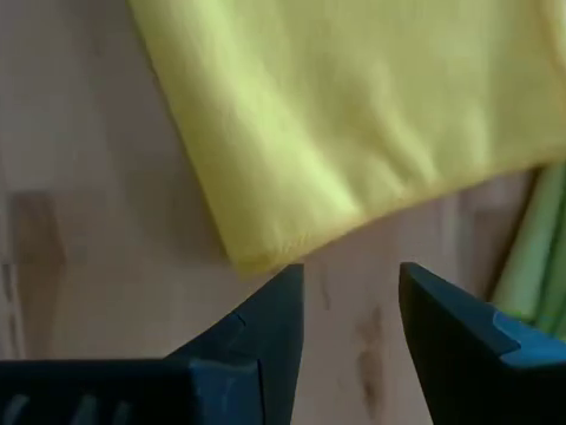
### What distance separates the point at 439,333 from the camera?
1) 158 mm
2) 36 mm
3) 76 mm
3

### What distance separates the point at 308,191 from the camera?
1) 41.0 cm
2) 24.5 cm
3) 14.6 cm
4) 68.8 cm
3

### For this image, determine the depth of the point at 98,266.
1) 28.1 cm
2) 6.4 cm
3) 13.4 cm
3

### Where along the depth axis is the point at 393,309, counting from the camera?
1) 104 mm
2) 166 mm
2

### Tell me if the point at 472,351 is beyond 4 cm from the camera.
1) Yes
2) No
1

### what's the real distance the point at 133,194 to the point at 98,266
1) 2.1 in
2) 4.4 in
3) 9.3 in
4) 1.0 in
4

